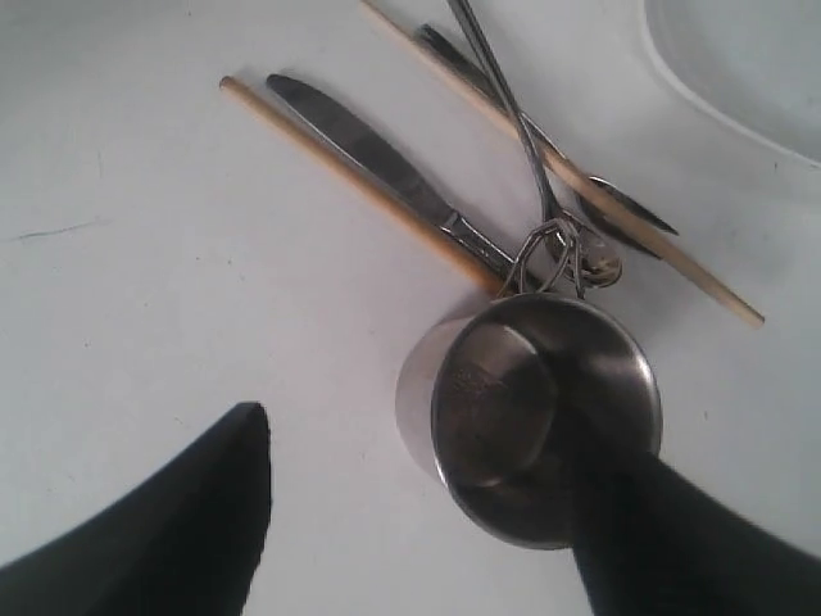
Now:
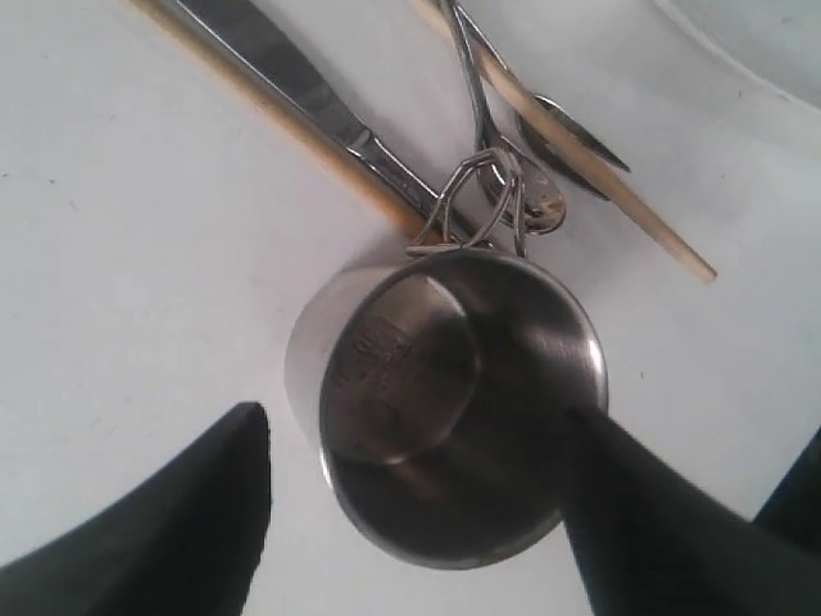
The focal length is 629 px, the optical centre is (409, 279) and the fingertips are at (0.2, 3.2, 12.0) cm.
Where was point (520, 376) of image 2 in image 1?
[589, 403]
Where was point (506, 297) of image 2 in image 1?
[571, 335]
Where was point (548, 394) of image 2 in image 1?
[613, 414]
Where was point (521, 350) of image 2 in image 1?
[589, 379]
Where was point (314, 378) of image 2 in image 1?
[423, 399]
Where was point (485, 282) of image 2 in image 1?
[553, 325]
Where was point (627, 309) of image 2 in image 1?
[686, 354]
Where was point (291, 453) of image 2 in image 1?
[402, 475]
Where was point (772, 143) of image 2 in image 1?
[809, 206]
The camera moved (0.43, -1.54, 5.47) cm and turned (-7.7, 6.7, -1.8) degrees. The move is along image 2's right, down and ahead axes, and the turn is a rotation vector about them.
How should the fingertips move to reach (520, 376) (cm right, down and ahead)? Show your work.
In image 1: (589, 403)
Lens distortion: small
With the camera's turn undone = (589, 403) rotated by (7.7, -6.7, 1.8) degrees = (507, 319)
Disparity in y = 319 − 376 = -57 px
Pixels from centre = 319 − 279 = 40 px
Depth = (focal length × move down − pixels from centre × move ahead) ÷ disparity = (629 × (-1.54) − 40 × 5.47) ÷ (-57) = (-968.66 − 218.8) ÷ (-57) = -1187.46 ÷ (-57) = 20.8 cm
Right of the camera = (x − centre x) × depth ÷ focal length = (520 − 409) × 20.8 ÷ 629 = 3.7 cm
Down from the camera = (y − centre y) × depth ÷ focal length = (376 − 279) × 20.8 ÷ 629 = 3.2 cm
From the fingertips = (right, down, depth) − fingertips = (3.7, 3.2, 20.8) − (0.2, 3.2, 12.0) = (3.5, 0.0, 8.8) cm
Between the fingers? no
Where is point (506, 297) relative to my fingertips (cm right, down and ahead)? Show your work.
In image 1: (571, 335)
Lens distortion: small
With the camera's turn undone = (571, 335) rotated by (7.7, -6.7, 1.8) degrees = (494, 254)
Disparity in y = 254 − 297 = -43 px
Pixels from centre = 254 − 279 = -25 px
Depth = (focal length × move down − pixels from centre × move ahead) ÷ disparity = (629 × (-1.54) − (-25) × 5.47) ÷ (-43) = (-968.66 − (-136.75)) ÷ (-43) = -831.91 ÷ (-43) = 19.3 cm
Right of the camera = (x − centre x) × depth ÷ focal length = (506 − 409) × 19.3 ÷ 629 = 3.0 cm
Down from the camera = (y − centre y) × depth ÷ focal length = (297 − 279) × 19.3 ÷ 629 = 0.6 cm
From the fingertips = (right, down, depth) − fingertips = (3.0, 0.6, 19.3) − (0.2, 3.2, 12.0) = (2.8, -2.6, 7.3) cm
Between the fingers? no
